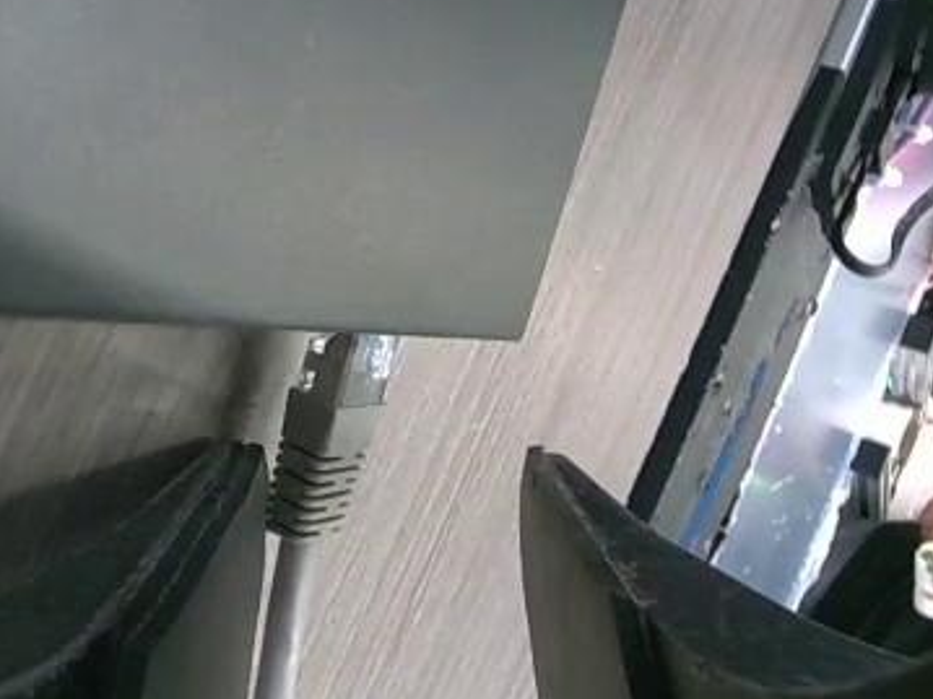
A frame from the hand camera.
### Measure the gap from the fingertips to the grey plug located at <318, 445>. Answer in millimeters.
11 mm

